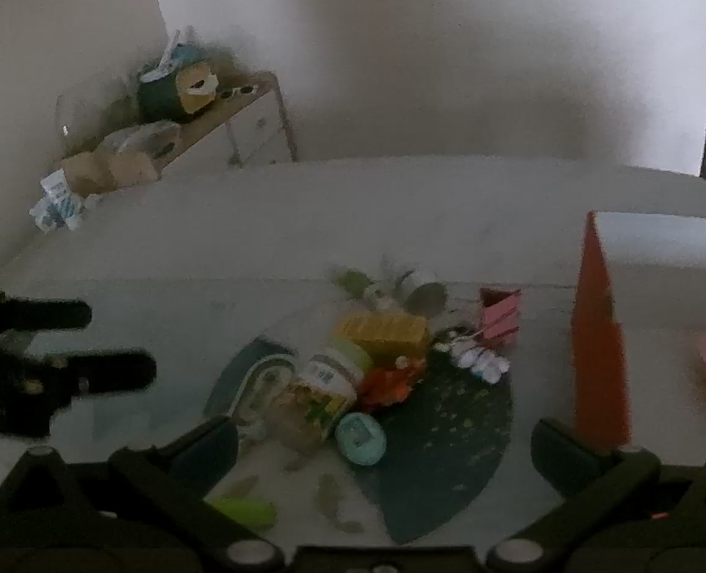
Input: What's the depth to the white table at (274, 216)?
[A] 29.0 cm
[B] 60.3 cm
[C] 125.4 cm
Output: [B] 60.3 cm
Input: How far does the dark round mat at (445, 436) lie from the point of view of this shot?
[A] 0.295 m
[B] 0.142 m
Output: [A] 0.295 m
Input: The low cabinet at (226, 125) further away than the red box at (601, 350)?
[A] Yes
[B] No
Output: [A] Yes
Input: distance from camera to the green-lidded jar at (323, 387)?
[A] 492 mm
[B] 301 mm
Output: [B] 301 mm
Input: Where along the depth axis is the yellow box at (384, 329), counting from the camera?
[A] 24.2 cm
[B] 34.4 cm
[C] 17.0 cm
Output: [B] 34.4 cm
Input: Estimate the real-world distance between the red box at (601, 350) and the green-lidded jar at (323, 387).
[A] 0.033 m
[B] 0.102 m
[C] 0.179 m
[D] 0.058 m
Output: [C] 0.179 m
